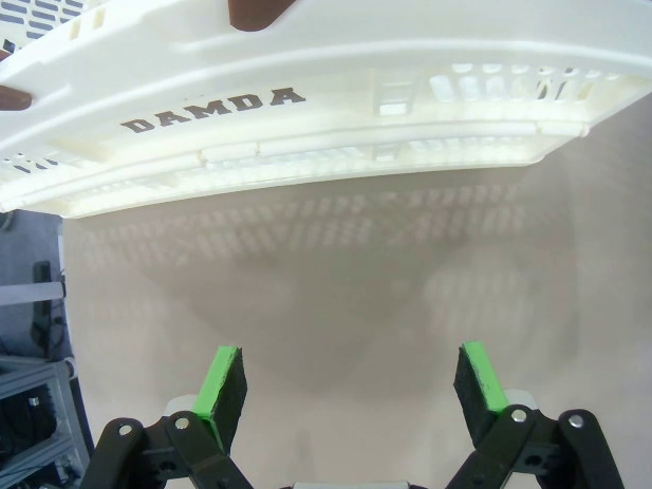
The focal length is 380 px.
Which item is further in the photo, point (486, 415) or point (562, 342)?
point (562, 342)

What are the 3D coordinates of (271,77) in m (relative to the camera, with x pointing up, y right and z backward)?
(0.046, -0.015, -0.097)

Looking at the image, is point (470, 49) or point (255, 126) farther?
point (255, 126)

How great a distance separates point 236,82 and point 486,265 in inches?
8.06

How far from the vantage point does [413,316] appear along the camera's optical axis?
0.811ft

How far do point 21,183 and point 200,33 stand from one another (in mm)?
178

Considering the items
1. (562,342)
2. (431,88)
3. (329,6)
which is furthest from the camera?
(562,342)

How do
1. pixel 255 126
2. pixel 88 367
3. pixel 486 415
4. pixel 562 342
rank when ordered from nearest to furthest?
pixel 486 415
pixel 255 126
pixel 562 342
pixel 88 367

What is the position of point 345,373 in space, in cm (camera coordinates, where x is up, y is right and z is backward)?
(-8.7, 1.3, -25.1)

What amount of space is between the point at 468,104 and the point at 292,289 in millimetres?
165

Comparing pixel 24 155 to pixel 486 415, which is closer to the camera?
pixel 486 415

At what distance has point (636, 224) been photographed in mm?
230

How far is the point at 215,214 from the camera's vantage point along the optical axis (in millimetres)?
264

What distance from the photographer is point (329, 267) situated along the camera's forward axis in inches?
10.01

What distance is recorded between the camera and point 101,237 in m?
0.274

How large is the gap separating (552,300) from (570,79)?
0.173 m

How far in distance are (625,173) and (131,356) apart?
0.416 metres

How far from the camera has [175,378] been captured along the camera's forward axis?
10.37 inches

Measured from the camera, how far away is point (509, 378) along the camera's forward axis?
0.238 meters

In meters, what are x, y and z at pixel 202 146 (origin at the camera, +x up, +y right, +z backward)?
(0.045, -0.056, -0.166)

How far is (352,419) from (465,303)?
0.112 meters

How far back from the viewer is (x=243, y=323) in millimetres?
259

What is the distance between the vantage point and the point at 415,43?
0.279ft
